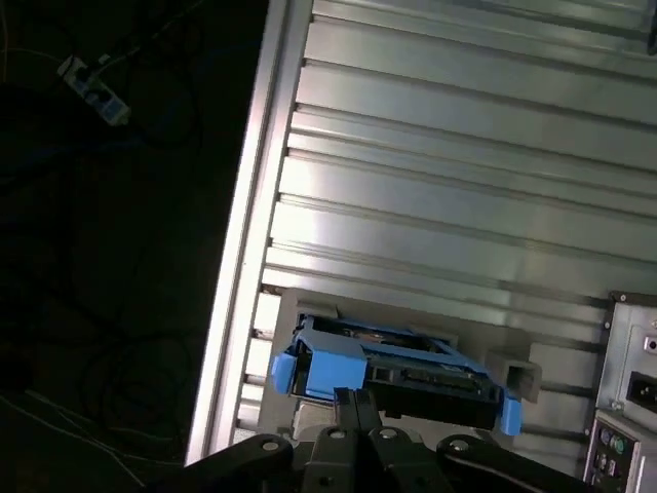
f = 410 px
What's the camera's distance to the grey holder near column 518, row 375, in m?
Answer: 0.324 m.
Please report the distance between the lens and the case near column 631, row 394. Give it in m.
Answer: 0.322 m.
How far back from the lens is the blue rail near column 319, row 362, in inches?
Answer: 7.5 in.
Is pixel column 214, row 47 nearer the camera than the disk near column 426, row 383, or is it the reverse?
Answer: The disk near column 426, row 383.
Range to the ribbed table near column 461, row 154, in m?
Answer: 0.352 m.
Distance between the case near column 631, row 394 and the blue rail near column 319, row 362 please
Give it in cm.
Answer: 28.7 cm.
